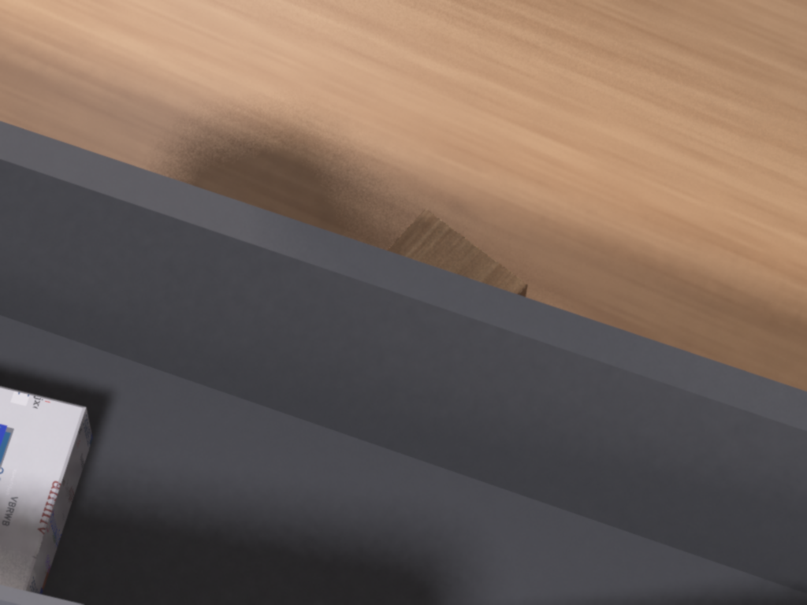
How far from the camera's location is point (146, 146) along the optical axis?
866 mm

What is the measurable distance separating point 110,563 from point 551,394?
15.8cm

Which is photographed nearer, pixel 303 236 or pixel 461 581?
pixel 303 236

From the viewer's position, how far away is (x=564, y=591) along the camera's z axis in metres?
0.800

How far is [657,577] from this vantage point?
803 mm

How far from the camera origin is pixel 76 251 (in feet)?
2.514

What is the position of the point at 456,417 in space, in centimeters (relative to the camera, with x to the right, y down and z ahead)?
(1.6, 3.5, 77.6)

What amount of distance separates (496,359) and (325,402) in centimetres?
9.1

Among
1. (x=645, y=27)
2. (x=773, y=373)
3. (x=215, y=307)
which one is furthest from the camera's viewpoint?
(x=645, y=27)

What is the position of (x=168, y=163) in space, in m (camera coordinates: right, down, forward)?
(-0.080, -0.047, 0.864)

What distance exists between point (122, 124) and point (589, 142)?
16.0 cm

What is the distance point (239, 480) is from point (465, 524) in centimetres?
7.3

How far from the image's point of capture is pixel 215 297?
760 mm

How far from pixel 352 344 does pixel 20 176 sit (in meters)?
0.109

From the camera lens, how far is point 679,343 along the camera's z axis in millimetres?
841

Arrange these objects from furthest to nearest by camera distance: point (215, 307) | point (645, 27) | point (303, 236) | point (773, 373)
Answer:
1. point (645, 27)
2. point (773, 373)
3. point (215, 307)
4. point (303, 236)

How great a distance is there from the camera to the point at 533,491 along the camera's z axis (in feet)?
2.647

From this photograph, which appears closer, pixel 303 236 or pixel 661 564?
pixel 303 236

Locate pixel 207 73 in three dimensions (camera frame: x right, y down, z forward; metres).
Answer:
(-0.067, -0.079, 0.879)

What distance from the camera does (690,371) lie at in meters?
0.705

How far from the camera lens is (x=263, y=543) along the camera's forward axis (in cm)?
80.4

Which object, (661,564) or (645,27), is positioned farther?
(645,27)

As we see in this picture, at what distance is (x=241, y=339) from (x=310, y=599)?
3.36 inches
